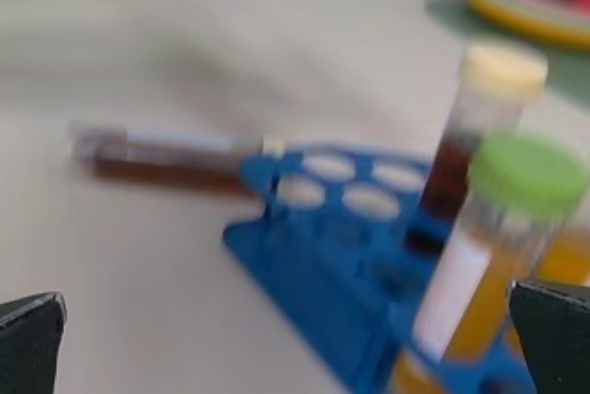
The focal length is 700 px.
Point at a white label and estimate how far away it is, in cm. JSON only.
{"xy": [465, 258], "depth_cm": 22.5}
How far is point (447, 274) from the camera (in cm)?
23.1
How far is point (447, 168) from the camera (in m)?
0.305
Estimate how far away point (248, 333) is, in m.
0.301
